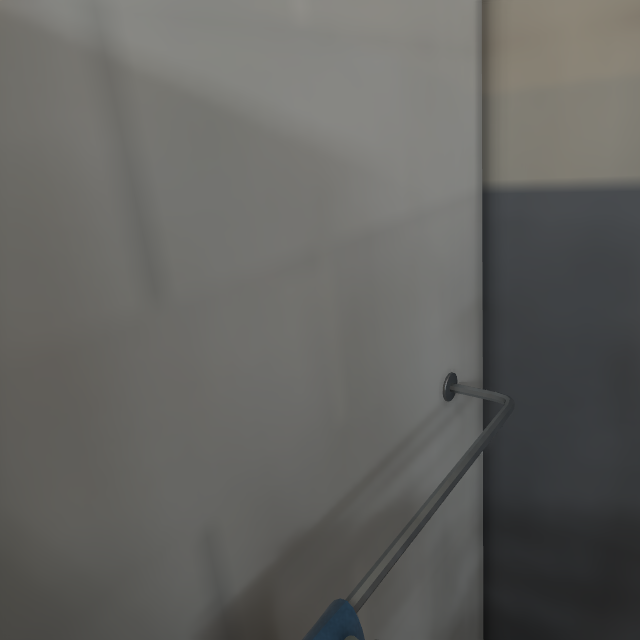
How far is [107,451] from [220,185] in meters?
0.23

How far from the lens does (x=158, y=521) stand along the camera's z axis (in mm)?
451

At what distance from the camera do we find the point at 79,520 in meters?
0.39

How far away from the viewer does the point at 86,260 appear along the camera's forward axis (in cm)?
37.2

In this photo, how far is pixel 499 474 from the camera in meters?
1.07

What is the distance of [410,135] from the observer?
0.70m

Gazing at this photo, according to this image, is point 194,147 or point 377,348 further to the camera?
point 377,348

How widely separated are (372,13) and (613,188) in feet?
1.46

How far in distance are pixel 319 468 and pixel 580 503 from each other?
2.033ft

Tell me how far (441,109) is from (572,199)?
10.08 inches

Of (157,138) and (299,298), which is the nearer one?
(157,138)

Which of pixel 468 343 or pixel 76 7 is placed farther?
pixel 468 343

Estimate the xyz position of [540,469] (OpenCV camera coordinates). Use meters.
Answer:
(0.417, 0.283, 1.013)

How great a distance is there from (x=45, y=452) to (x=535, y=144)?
792 millimetres

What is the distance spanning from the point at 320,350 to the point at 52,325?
30.3cm

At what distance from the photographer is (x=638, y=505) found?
3.018 ft

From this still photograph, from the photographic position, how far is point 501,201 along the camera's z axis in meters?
0.90

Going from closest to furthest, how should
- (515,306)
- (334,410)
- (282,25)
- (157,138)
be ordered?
(157,138) → (282,25) → (334,410) → (515,306)

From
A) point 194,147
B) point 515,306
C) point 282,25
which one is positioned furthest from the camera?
point 515,306

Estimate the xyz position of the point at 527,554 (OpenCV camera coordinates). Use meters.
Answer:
(0.424, 0.479, 1.093)

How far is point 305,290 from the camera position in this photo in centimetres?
56.7

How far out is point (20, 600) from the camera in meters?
0.36

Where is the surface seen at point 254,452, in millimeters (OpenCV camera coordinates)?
(-65, 132, 535)
